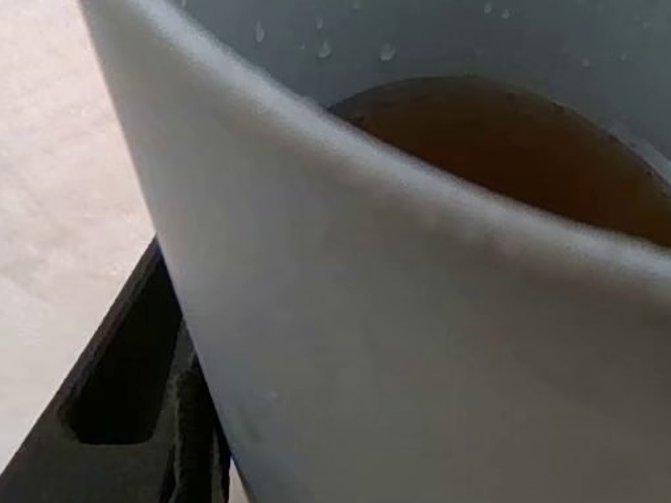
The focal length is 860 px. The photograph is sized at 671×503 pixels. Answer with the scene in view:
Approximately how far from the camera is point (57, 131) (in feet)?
0.58

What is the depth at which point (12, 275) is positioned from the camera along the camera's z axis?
6.18 inches

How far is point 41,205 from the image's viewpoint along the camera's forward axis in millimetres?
166

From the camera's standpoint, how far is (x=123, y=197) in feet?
0.56

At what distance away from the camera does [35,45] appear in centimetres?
19.0

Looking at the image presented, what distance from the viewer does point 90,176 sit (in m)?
0.17

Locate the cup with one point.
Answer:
(479, 422)
